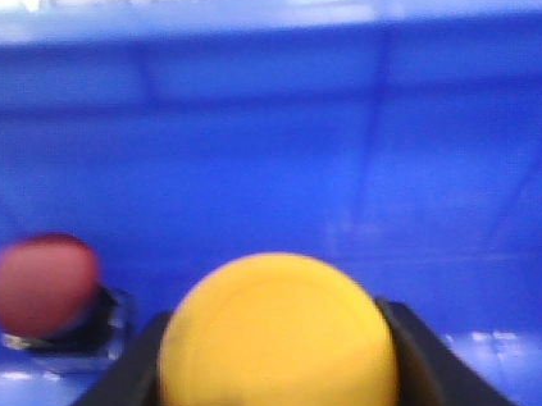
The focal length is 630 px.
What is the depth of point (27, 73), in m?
0.17
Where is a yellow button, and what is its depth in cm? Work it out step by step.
Location: (278, 363)
Edges: (159, 377), (396, 377)
Apparent size = 396 - 159 = 237 px
Physical size ≈ 3.5 cm
Depth = focal length · physical size / apparent size = 630 · 3.5 / 237 = 9.3 cm
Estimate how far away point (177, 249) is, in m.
0.25
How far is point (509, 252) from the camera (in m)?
0.27
